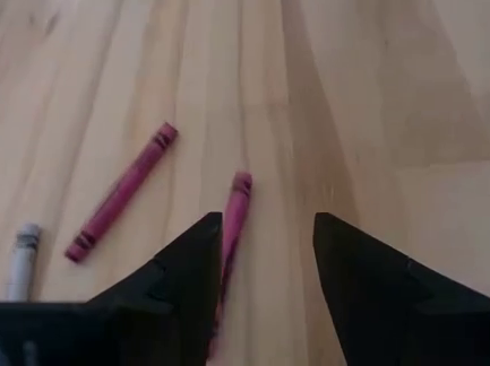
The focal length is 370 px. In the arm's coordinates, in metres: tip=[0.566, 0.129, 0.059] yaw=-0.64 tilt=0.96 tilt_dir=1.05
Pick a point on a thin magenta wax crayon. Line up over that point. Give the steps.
Thin magenta wax crayon: pixel (238, 202)
Spot straight below the gripper: (288, 280)
Gap right in the picture ~ -0.021 m
Gap up in the picture ~ 0.034 m
Picture right, in the arm's axes = (cos(yaw), sin(yaw)) = (cos(-0.64), sin(-0.64)) = (0.802, -0.597)
Picture up, in the arm's axes = (-sin(yaw), cos(yaw)) = (0.597, 0.802)
Move = gap right * picture right + gap up * picture up = -0.021 * (0.802, -0.597) + 0.034 * (0.597, 0.802) = (0.003, 0.040) m
Goal = tip + move = (0.566, 0.129) + (0.003, 0.040) = (0.569, 0.169) m
Length of the move = sqrt(0.003**2 + 0.040**2) = 0.040 m
Lined up before moving (within 0.02 m)? 0.040 >= 0.02, so no
